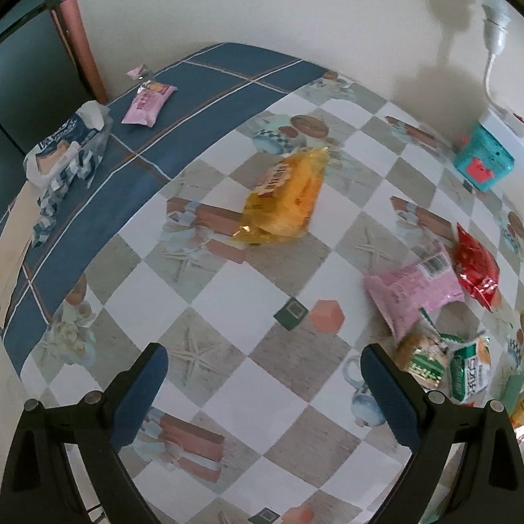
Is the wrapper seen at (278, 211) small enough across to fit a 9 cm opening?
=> Yes
